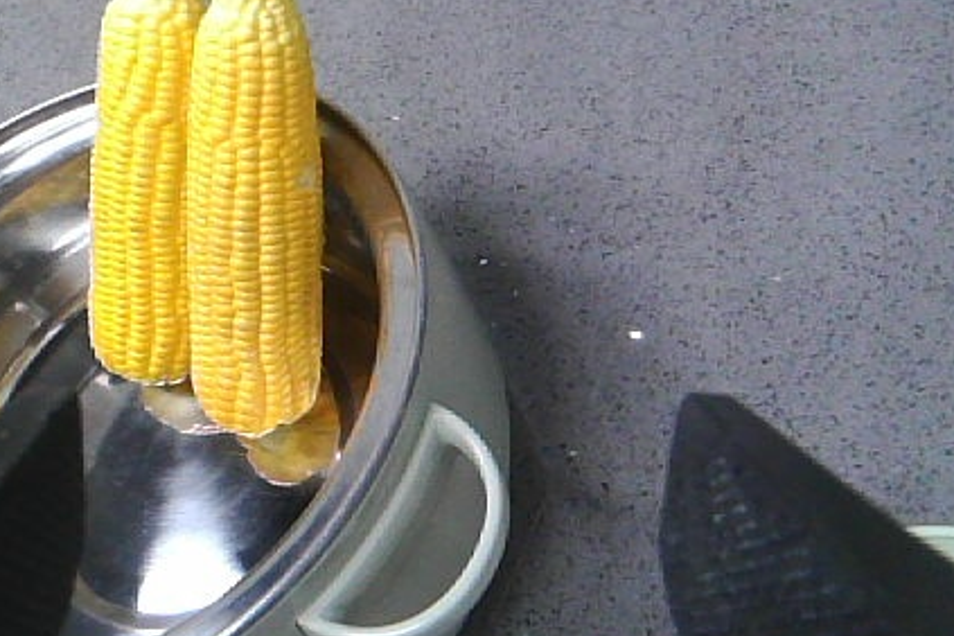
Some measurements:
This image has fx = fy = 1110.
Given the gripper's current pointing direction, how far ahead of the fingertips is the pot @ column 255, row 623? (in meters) It's 0.130 m.
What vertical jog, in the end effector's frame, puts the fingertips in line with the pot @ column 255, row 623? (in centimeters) It's 13.8 cm down.
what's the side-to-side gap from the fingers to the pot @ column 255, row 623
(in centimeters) My estimate is 3.1 cm to the left.
